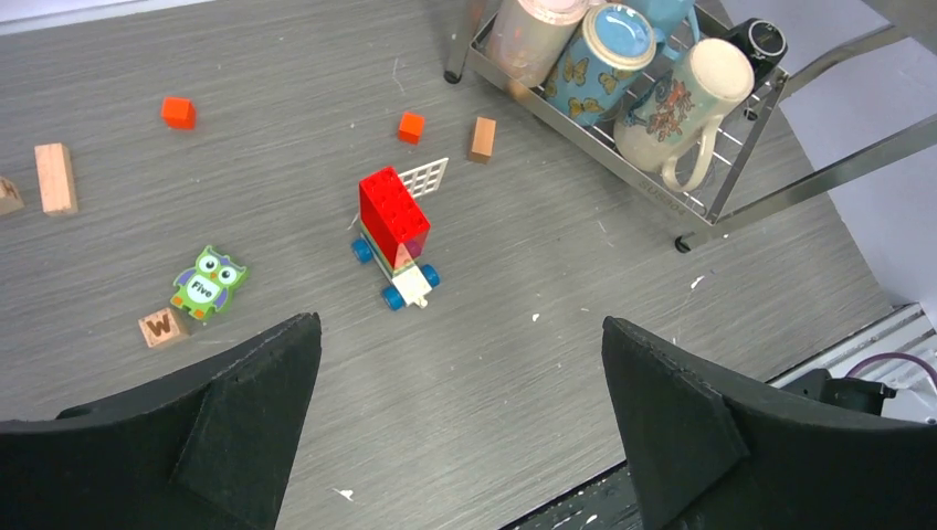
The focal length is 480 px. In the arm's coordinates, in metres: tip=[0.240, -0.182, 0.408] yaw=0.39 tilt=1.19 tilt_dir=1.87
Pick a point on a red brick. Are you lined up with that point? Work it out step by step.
Red brick: pixel (393, 212)
Spot straight below the gripper: (388, 391)
Offset right in the picture ≈ -0.011 m
Offset up in the picture ≈ 0.135 m
Picture right, in the arm's axes = (cos(yaw), sin(yaw)) = (cos(0.39), sin(0.39)) = (0.925, 0.380)
Picture up, in the arm's axes = (-sin(yaw), cos(yaw)) = (-0.380, 0.925)
Move = offset right * picture right + offset up * picture up = -0.011 * (0.925, 0.380) + 0.135 * (-0.380, 0.925) = (-0.061, 0.121) m
New position = tip + move = (0.240, -0.182) + (-0.061, 0.121) = (0.179, -0.061) m
Length of the move = sqrt((-0.061)^2 + 0.121^2) = 0.136 m
Lined up (within 0.02 m)? 0.136 >= 0.02, so no
